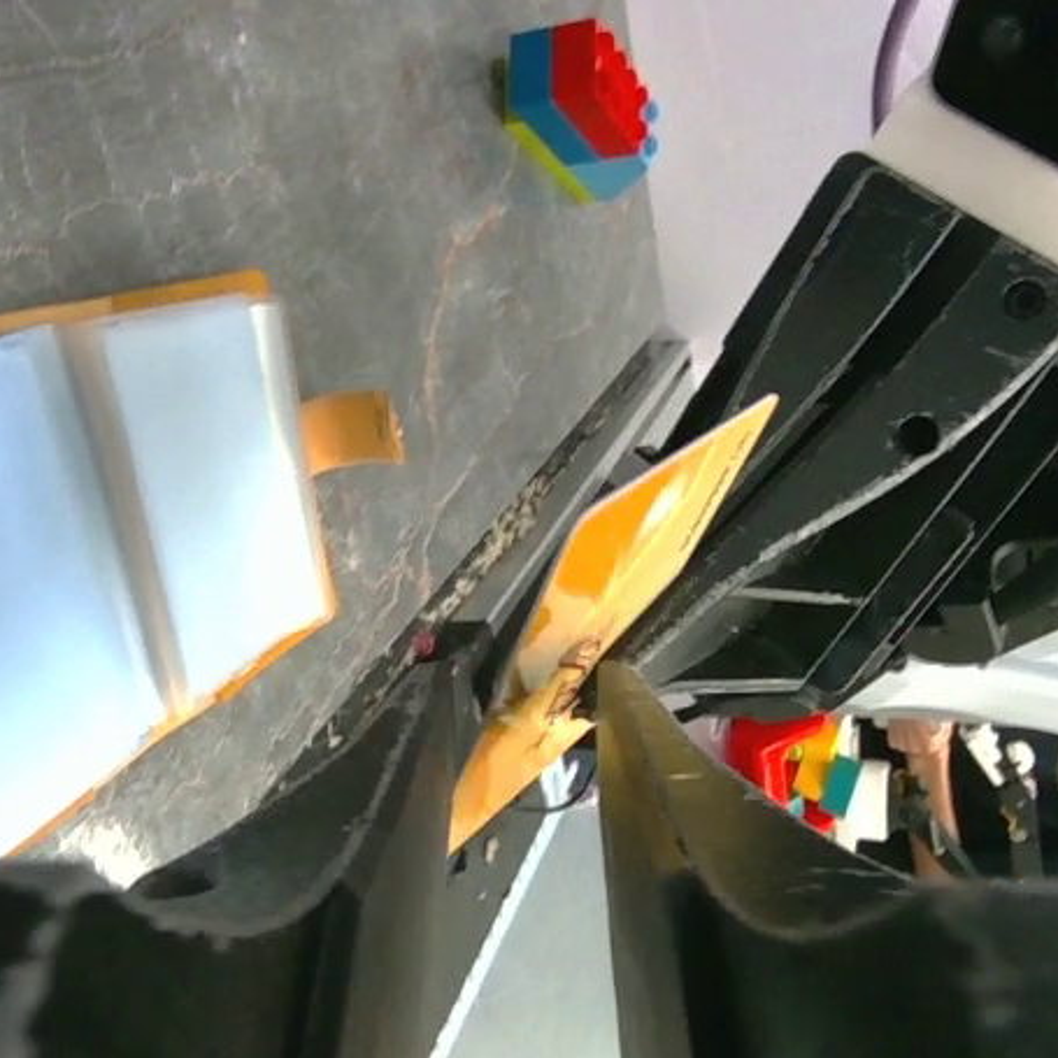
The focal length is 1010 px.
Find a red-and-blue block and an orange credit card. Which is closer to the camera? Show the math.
Red-and-blue block: at (580, 98), depth ≈ 41.0 cm
Orange credit card: at (633, 540), depth ≈ 15.1 cm
Depths: 15.1 < 41.0
Closer to the camera: orange credit card
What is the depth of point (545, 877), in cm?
48.2
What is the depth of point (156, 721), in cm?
23.6
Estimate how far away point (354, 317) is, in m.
0.331
